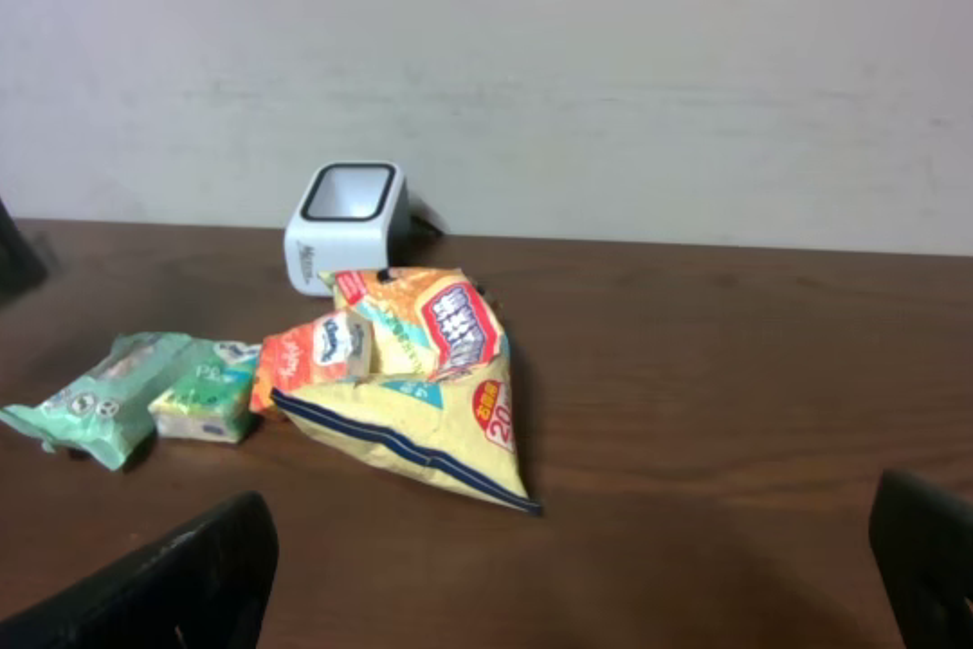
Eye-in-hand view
the snack bag seen at column 94, row 420 along-axis offset from the fingertips: 200 mm.
L/R of the snack bag seen at column 94, row 420 w.r.t. gripper: Left.
L/R of the chip bag seen at column 418, row 420 w.r.t. gripper: Left.
approach-axis distance from the gripper tips to the chip bag seen at column 418, row 420: 161 mm.
